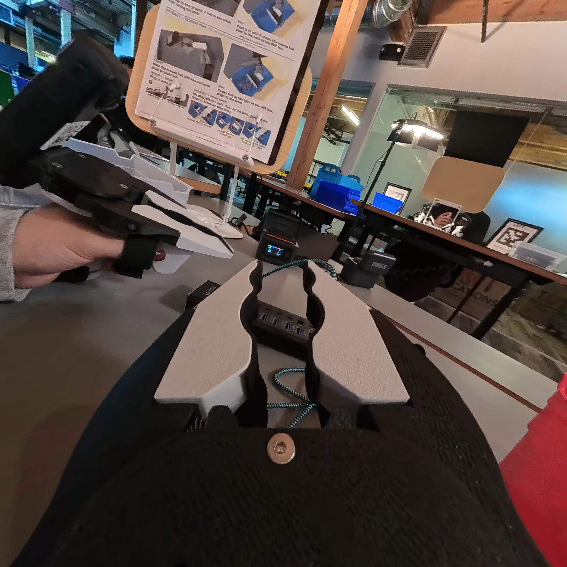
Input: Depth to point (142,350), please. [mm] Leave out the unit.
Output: 199
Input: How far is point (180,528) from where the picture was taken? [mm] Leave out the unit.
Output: 40
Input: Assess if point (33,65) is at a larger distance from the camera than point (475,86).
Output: Yes.
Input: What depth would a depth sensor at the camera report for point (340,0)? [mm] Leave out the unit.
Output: 2834
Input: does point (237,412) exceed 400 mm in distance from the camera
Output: No.
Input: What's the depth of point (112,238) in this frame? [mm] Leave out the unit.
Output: 197
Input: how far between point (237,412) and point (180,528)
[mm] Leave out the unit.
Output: 148
